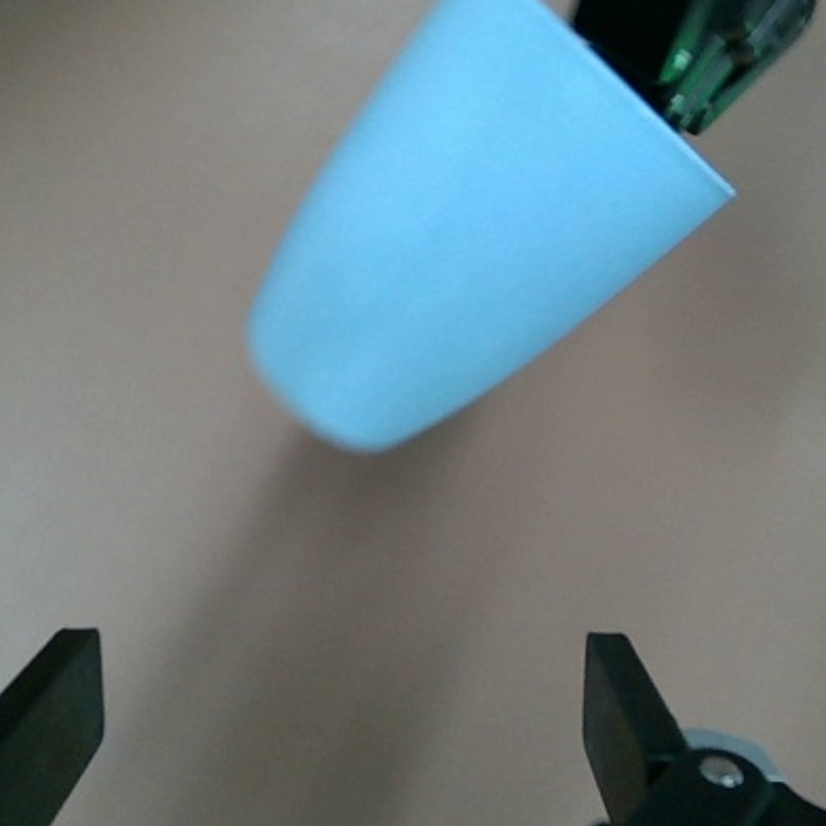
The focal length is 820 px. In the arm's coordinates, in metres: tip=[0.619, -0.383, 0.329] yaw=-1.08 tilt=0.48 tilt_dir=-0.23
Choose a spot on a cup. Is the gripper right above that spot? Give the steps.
Cup: at (477, 224)
Going straight down, the gripper lands at: (194, 590)
Error right in the picture ≈ 0.045 m
Error up in the picture ≈ 0.107 m
Picture right, in the arm's axes = (cos(yaw), sin(yaw)) = (cos(-1.08), sin(-1.08)) = (0.471, -0.882)
Picture up, in the arm's axes = (-sin(yaw), cos(yaw)) = (0.882, 0.471)
Move = error right × picture right + error up × picture up = 0.045 × (0.471, -0.882) + 0.107 × (0.882, 0.471) = (0.116, 0.011) m
Target = tip + move = (0.619, -0.383) + (0.116, 0.011) = (0.735, -0.372) m
Length of the move = √(0.116² + 0.011²) = 0.117 m
Lined up (within 0.02 m)? 0.117 ≥ 0.02, so no
